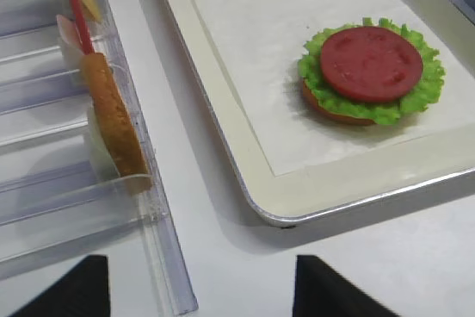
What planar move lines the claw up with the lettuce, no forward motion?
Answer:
right: 0.181 m; up: 0.017 m
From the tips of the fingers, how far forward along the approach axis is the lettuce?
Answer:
0.238 m
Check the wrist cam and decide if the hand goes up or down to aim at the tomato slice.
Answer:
up
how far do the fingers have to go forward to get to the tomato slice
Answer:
0.256 m
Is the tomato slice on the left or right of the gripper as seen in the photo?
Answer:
right
